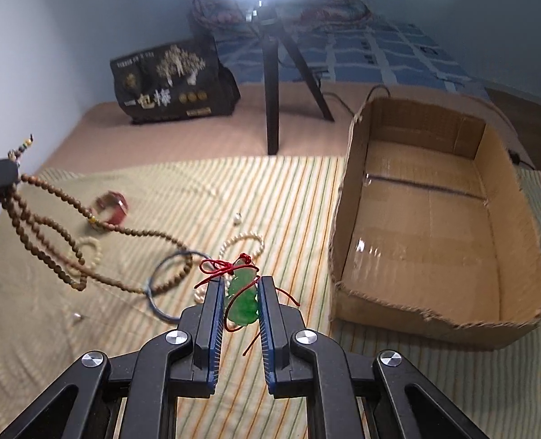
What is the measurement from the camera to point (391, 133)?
0.323 meters

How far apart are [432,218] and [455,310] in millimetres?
98

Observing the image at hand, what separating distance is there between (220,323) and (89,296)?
0.234 meters

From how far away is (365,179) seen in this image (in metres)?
0.287

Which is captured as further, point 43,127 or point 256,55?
point 256,55

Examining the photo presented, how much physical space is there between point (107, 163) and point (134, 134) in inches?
3.59

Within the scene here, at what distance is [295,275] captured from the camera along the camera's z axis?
0.765 ft

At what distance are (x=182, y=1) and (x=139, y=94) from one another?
2.606 feet

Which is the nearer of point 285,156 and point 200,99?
point 285,156

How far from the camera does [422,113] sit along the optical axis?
28.8 centimetres

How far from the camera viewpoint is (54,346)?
20.2 centimetres

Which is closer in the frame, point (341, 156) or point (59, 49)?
point (341, 156)

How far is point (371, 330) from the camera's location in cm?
19.2

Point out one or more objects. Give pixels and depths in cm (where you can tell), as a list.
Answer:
- red bracelet [113, 204]
- blue cord ring [149, 288]
- small white bead [239, 219]: 28.4 cm
- black tripod [273, 93]: 33.1 cm
- red cord [217, 267]
- green jade pendant [241, 296]: 11.7 cm

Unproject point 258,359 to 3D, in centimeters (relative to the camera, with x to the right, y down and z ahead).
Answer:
(-0.7, 10.5, 19.0)

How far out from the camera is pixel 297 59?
1.082 ft

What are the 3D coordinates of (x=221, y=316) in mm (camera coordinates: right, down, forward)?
(-17, 35, 93)

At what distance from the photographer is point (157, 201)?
0.323 m
